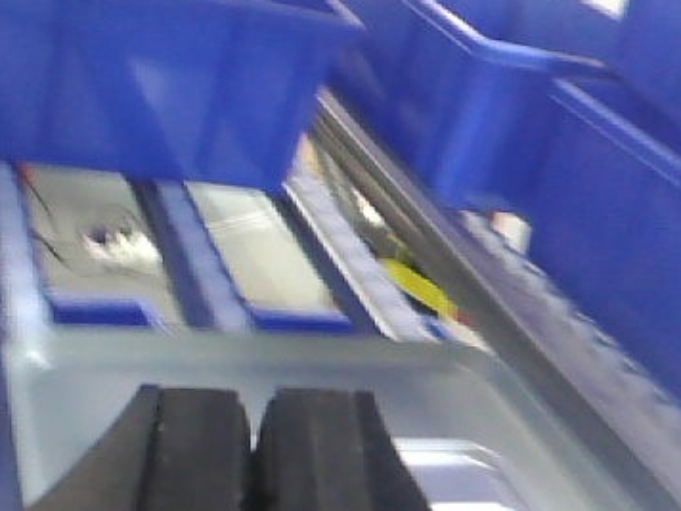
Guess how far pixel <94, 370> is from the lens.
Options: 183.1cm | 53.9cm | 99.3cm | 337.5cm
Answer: 53.9cm
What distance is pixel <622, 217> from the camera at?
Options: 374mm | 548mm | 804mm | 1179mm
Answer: 804mm
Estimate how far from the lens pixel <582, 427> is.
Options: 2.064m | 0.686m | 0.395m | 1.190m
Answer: 0.686m
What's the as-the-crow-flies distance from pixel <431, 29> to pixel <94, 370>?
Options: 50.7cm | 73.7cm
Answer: 50.7cm
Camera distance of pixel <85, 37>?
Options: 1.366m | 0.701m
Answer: 0.701m
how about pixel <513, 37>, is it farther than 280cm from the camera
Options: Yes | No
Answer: No
